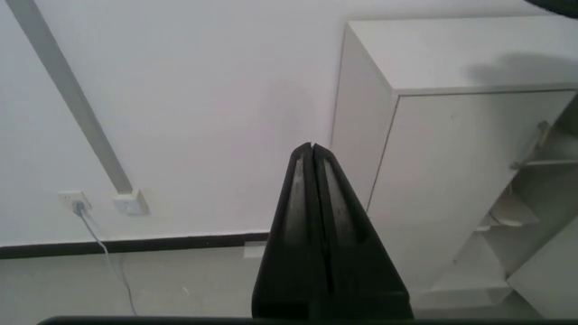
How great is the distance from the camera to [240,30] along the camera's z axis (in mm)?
557

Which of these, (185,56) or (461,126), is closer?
(461,126)

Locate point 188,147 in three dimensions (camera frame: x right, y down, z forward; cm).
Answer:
(-24.7, -4.7, 73.9)

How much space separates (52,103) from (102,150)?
0.136 meters

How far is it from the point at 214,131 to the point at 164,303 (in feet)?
1.953

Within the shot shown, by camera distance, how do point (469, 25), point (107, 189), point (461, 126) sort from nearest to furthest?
1. point (461, 126)
2. point (469, 25)
3. point (107, 189)

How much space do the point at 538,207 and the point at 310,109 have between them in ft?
2.040

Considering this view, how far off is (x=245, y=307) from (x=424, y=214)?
0.620 m

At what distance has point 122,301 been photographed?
3.037ft

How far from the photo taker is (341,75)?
60.6cm

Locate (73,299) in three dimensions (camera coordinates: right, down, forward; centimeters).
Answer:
(-67.5, 42.1, 92.8)

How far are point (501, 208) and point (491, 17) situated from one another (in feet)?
1.498

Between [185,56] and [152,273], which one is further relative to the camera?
[152,273]

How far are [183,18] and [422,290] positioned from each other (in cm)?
87.4

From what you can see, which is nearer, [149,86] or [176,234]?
[149,86]

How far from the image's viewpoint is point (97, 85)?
610mm

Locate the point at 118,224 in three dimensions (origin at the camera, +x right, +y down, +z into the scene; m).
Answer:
(-0.531, 0.183, 0.929)

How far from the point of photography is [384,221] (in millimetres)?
532

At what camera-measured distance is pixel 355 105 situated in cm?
52.2

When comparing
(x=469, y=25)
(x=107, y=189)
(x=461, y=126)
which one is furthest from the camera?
(x=107, y=189)

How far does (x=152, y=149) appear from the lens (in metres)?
0.732

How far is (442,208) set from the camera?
525 mm

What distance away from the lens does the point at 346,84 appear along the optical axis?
0.577 metres
